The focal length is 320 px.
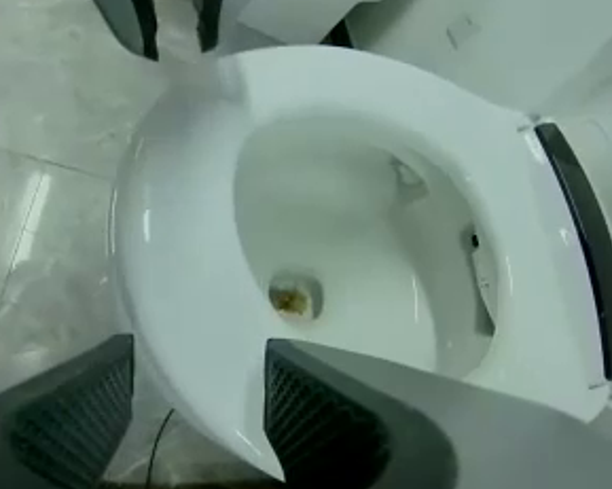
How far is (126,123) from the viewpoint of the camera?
0.556 meters

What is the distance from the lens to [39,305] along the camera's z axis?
38.6 centimetres

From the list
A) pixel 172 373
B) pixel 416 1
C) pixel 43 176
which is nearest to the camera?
pixel 172 373

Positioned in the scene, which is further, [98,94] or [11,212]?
[98,94]

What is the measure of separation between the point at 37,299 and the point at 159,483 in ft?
1.160

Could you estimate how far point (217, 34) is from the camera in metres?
0.118

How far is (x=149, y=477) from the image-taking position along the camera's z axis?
420mm

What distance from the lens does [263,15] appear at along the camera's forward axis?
0.888 m

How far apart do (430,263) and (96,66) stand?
755 mm

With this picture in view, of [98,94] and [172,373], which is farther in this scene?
[98,94]

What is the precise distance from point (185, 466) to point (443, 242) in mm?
509

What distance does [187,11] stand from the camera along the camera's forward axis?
2.526ft

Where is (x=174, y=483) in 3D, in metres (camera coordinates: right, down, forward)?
(-0.180, 0.395, 0.441)

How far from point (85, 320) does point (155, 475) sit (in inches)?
10.74

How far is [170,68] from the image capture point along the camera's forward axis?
667 mm

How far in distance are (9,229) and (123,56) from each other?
1.631 feet

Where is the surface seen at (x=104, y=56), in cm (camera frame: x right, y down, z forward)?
(-44.8, -43.7, 55.9)

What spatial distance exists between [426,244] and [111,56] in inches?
29.64

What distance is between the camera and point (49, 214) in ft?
1.393

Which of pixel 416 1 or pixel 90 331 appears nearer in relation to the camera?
pixel 90 331

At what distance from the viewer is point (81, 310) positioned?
42.8 cm

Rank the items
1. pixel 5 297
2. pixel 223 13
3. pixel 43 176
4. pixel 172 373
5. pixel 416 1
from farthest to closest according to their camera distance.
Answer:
pixel 416 1 > pixel 43 176 > pixel 5 297 > pixel 172 373 > pixel 223 13

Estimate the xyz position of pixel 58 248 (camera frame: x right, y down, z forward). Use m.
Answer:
(-0.397, 0.021, 0.423)
